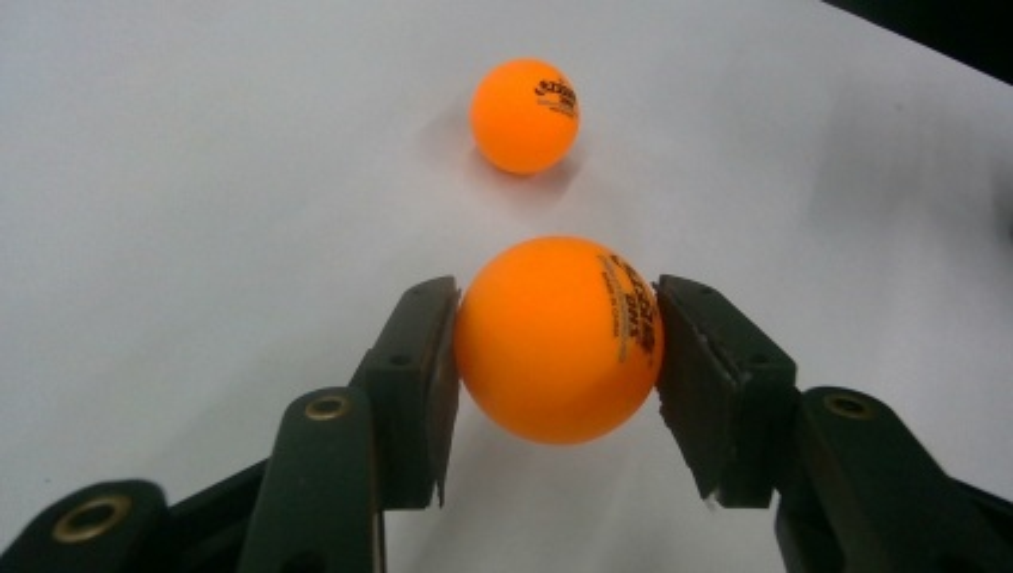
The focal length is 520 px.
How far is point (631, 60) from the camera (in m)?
0.261
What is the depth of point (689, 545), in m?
0.139
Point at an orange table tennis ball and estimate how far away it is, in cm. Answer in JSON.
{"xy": [557, 328], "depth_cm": 7.4}
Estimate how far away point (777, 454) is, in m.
0.070
